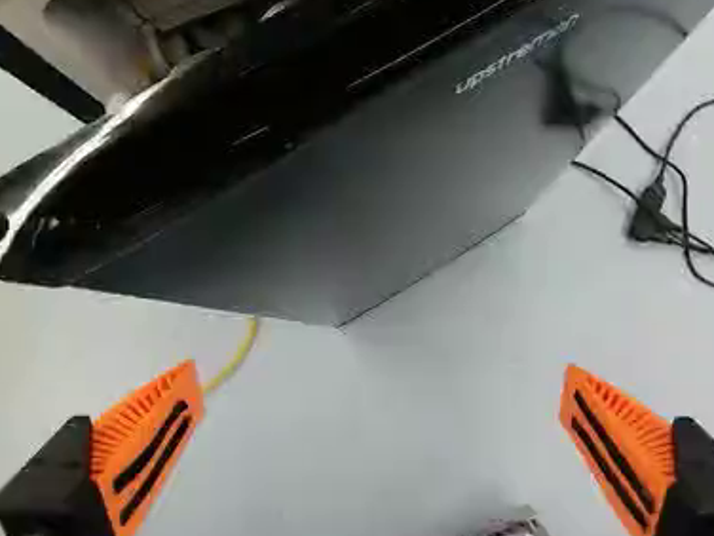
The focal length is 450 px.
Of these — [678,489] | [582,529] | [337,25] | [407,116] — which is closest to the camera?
[678,489]

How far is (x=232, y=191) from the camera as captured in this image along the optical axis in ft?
0.743

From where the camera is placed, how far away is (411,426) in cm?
89.8

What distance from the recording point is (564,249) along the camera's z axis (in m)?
0.931

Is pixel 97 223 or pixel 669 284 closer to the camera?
pixel 97 223

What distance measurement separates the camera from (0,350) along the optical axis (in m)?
1.002

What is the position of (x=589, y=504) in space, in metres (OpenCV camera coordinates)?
(0.454, 0.461, 0.846)

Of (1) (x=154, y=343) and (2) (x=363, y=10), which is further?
(1) (x=154, y=343)

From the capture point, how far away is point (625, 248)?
3.018 feet

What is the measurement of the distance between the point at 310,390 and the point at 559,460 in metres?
0.513

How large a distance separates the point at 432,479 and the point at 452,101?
2.649 ft

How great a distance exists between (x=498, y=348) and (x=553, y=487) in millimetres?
286

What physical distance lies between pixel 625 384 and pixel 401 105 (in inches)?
34.63

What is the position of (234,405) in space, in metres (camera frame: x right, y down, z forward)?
(-0.248, 0.282, 0.933)

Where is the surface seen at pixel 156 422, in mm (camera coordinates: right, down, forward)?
(-64, 50, 148)

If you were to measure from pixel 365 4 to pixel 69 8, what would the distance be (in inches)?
6.69

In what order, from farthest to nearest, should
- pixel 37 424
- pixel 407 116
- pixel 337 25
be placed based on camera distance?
pixel 37 424 → pixel 407 116 → pixel 337 25

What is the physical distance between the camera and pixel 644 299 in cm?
90.0

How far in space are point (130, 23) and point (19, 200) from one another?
201mm

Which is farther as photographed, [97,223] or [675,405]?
[675,405]

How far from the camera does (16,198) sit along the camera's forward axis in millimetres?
185

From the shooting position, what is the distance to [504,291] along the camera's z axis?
925 millimetres

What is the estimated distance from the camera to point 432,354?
3.005 feet
